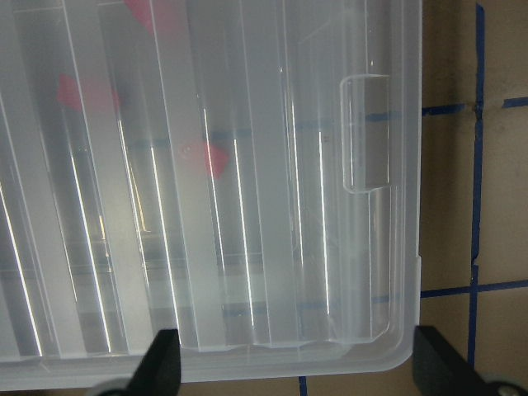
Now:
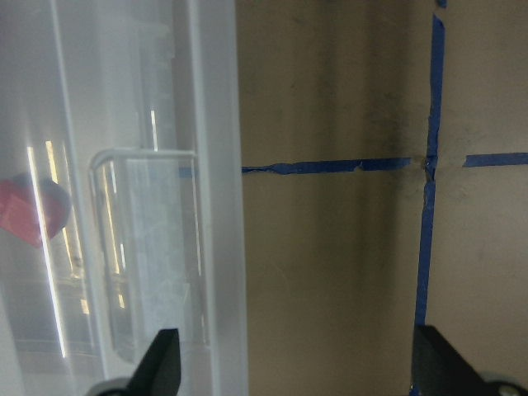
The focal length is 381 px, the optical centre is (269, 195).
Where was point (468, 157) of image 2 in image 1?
[505, 100]
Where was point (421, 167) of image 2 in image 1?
[472, 110]
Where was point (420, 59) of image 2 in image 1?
[468, 34]
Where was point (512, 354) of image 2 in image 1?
out of view
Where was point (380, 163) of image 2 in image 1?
[443, 109]
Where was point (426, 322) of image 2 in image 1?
[481, 226]
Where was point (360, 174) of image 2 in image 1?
[430, 118]
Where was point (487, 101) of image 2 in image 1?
[516, 59]
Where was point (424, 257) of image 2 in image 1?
[477, 176]
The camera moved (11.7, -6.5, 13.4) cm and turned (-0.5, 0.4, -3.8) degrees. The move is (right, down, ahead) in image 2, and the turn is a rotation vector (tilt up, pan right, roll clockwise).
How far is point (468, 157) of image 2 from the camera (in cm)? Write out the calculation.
Match in image 1: (505, 100)
Lens distortion: small
Without the rotation = (505, 100) rotated by (0.5, -0.4, 3.8) degrees = (508, 113)
Shift in y = 113 - 157 = -44 px
Pixels from centre = 113 - 195 = -82 px
Depth = (focal length · move down - pixels from centre · move ahead) / shift = (381 · (-6.5) - (-82) · 13.4) / (-44) = (-2476.5 - (-1098.8)) / (-44) = -1377.7 / (-44) = 31.3 cm
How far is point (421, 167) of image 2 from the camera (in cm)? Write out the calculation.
Match in image 1: (472, 110)
Lens distortion: small
Without the rotation = (472, 110) rotated by (0.5, -0.4, 3.8) degrees = (474, 120)
Shift in x = 474 - 421 = 53 px
Pixels from centre = 474 - 269 = 205 px
Depth = (focal length · move right - pixels from centre · move ahead) / shift = (381 · 11.7 - 205 · 13.4) / 53 = (4457.7 - 2747) / 53 = 1710.7 / 53 = 32.3 cm
